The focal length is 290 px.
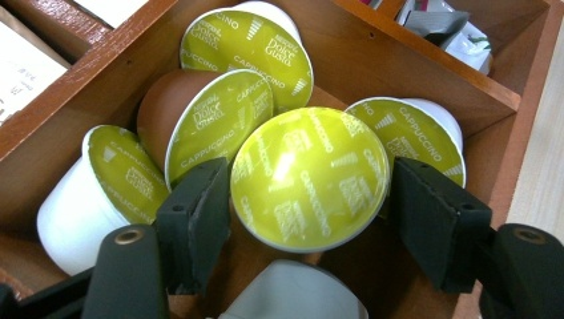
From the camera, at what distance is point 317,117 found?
8.7 cm

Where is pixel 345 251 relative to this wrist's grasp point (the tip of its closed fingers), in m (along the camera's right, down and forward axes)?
(0.017, 0.031, 0.008)

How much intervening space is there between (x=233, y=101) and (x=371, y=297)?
94 millimetres

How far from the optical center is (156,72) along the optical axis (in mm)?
104

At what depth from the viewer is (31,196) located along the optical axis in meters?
0.081

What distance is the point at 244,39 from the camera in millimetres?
101

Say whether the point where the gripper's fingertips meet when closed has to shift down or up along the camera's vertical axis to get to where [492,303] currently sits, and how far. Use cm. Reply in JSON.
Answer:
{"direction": "down", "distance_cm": 2.0}

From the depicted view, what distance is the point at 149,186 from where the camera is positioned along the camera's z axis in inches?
3.45

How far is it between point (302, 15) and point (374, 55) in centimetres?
3.3

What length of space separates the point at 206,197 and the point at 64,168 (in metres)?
0.050

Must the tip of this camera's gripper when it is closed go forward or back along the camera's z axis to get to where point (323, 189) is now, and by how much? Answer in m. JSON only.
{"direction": "back", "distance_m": 0.035}

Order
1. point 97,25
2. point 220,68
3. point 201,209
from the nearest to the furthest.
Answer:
point 201,209, point 97,25, point 220,68

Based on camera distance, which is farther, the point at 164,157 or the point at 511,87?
the point at 511,87

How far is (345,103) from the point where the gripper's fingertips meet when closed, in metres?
0.051

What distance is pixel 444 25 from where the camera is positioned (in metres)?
0.109

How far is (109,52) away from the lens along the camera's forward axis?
3.40 inches

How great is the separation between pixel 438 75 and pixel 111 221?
0.384 ft

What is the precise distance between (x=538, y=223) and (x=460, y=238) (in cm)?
12.3

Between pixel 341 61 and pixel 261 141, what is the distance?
0.205 feet

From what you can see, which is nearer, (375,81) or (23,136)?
(23,136)

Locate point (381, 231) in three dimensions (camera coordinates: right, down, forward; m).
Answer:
(0.043, 0.032, 0.126)

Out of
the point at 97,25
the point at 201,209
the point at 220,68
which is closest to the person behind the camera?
the point at 201,209

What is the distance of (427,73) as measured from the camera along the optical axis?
4.28 inches

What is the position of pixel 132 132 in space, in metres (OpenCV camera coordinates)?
(-0.055, -0.010, 0.106)

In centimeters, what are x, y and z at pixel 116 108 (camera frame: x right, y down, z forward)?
(-5.5, -1.7, 9.5)

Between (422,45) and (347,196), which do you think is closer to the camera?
(347,196)

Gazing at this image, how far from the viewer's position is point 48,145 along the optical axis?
80 mm
